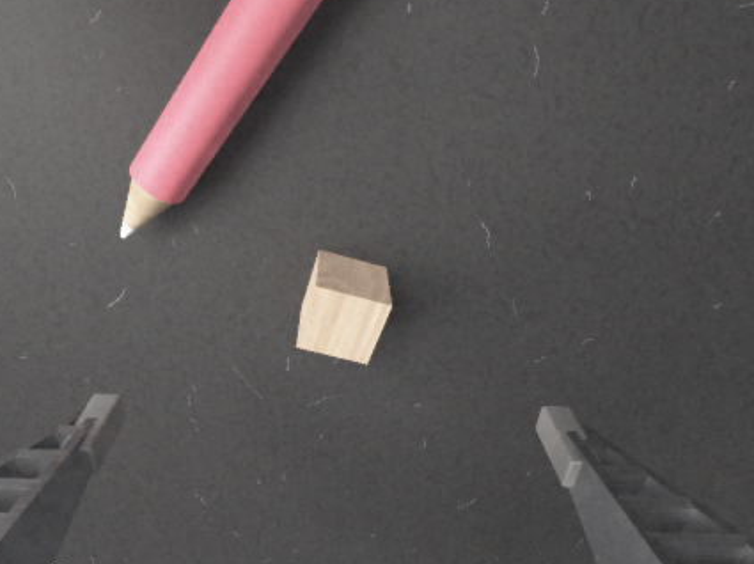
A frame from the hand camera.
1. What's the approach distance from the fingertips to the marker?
4.1 cm
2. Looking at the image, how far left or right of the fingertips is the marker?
left 2.6 cm
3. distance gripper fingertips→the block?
3.8 cm
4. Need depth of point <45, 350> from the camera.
19.3 cm
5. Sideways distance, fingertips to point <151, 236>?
left 6.3 cm
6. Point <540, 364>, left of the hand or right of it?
right
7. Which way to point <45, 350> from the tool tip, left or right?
left
